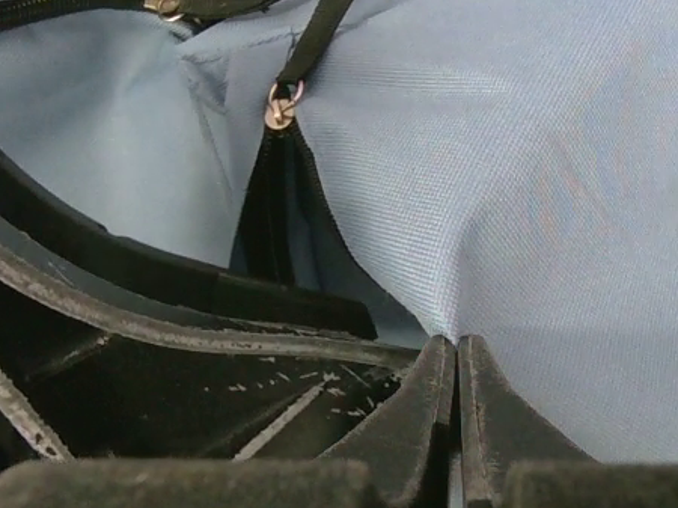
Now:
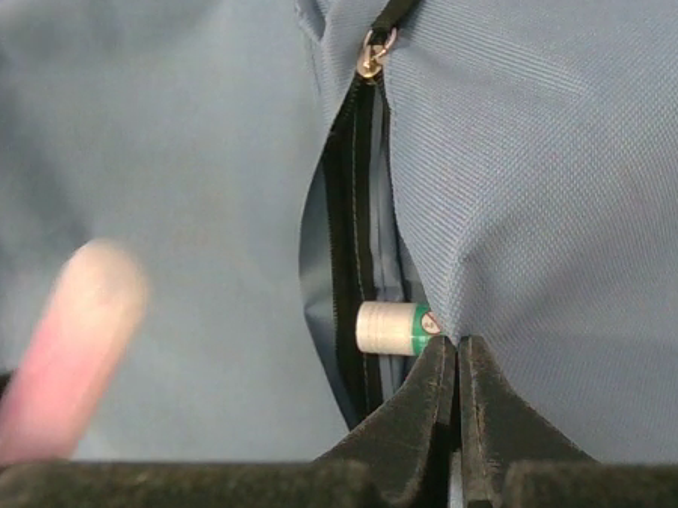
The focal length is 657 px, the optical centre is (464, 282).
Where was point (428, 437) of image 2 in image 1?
on the gripper
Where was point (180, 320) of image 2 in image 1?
hidden
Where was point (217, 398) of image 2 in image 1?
out of view
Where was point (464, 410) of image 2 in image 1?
on the gripper
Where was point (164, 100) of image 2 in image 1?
hidden
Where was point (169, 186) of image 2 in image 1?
hidden
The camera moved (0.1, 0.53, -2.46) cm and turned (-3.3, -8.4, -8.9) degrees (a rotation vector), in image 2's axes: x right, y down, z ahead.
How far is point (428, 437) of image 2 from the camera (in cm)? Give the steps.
In image 1: it moves with the camera, so can't triangulate
Estimated depth ≈ 8.8 cm
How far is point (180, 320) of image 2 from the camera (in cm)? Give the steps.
In image 1: hidden, so can't triangulate
Estimated depth ≈ 29.0 cm
